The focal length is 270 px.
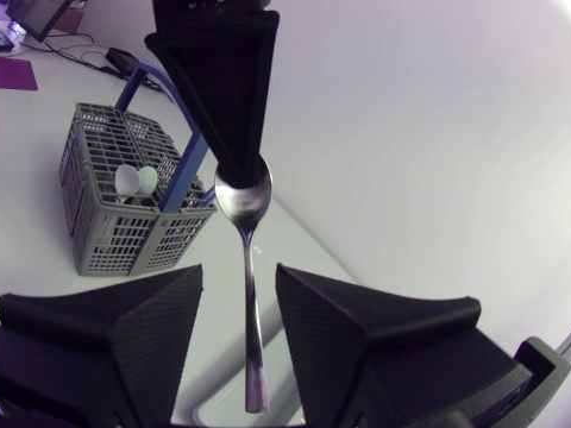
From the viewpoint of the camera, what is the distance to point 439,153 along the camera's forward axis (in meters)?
0.62

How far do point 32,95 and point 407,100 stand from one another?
93.4 cm

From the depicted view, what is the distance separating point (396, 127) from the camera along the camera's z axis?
2.138 feet

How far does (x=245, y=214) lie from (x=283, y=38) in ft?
2.63

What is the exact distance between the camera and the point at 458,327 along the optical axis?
0.134 ft

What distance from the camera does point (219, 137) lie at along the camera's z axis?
0.11 meters

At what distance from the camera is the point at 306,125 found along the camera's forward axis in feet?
2.46

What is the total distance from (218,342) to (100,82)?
84.1 centimetres

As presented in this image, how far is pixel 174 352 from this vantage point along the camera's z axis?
3.14 inches

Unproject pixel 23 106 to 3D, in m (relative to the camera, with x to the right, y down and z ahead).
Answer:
(-0.528, -0.220, 0.322)

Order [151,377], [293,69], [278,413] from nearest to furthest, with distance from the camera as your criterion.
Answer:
1. [151,377]
2. [278,413]
3. [293,69]

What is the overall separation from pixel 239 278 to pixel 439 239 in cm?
53.9

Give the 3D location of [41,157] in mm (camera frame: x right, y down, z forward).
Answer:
(-388, -88, 295)

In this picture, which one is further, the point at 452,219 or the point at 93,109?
the point at 452,219

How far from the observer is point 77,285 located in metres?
0.23

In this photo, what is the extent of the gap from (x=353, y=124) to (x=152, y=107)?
0.63 metres

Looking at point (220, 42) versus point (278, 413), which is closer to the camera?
point (220, 42)

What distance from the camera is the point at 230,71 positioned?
3.80 inches

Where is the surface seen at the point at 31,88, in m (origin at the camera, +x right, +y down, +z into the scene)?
(-0.589, -0.298, 0.372)

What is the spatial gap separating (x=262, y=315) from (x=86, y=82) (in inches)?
31.72

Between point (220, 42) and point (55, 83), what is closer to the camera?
point (220, 42)

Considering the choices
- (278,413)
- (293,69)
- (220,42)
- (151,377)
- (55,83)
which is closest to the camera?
(151,377)

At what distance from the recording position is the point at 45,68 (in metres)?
0.47
